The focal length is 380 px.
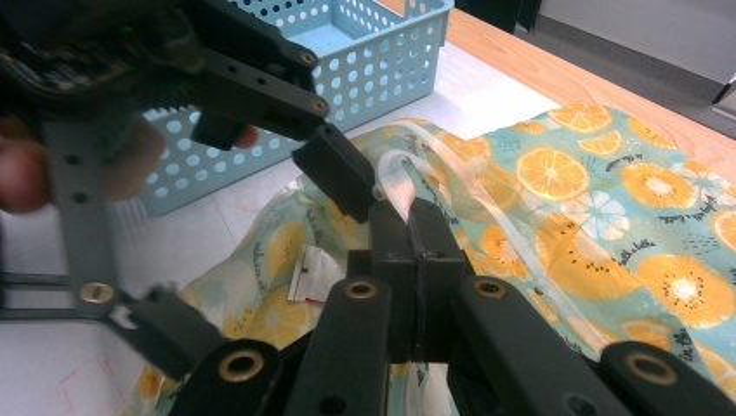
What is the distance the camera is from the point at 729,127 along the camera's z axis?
1257 mm

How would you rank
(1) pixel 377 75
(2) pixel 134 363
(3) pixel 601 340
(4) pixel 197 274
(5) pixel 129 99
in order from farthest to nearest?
(1) pixel 377 75 > (4) pixel 197 274 > (2) pixel 134 363 > (3) pixel 601 340 > (5) pixel 129 99

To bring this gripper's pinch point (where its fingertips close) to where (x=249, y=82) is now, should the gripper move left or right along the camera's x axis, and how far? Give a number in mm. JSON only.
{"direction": "left", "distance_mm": 48}

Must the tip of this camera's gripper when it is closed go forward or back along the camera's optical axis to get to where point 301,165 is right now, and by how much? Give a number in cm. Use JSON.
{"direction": "forward", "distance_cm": 4.0}

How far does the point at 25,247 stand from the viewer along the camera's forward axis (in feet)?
0.900

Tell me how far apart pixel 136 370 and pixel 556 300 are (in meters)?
0.228

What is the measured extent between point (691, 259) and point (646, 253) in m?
0.024

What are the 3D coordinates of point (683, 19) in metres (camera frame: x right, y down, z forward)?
(1.089, -0.649, 1.295)

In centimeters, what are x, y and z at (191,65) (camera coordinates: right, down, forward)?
(-5.4, -4.4, 11.6)

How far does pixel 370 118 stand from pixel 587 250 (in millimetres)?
217

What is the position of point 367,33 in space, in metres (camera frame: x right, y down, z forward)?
(0.000, -0.194, 0.419)

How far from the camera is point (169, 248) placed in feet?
0.873

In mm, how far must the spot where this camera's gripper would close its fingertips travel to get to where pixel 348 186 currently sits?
40

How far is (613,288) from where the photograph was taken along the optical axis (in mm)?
163

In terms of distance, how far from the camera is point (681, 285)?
0.221m

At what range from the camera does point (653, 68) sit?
1.425 metres

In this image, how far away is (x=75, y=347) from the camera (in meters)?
0.225

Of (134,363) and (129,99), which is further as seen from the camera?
(134,363)

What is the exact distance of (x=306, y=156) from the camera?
14.4cm

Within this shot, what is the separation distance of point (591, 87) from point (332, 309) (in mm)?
420

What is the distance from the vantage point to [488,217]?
178 mm

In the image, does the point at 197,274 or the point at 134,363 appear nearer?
the point at 134,363

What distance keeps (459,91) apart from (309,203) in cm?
22.4

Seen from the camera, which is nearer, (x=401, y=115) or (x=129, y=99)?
(x=129, y=99)

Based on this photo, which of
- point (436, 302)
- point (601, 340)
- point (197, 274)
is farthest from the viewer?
point (197, 274)

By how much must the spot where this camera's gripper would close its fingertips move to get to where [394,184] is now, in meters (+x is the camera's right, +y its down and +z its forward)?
(0.001, -0.014, 0.019)

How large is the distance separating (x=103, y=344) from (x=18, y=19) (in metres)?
0.198
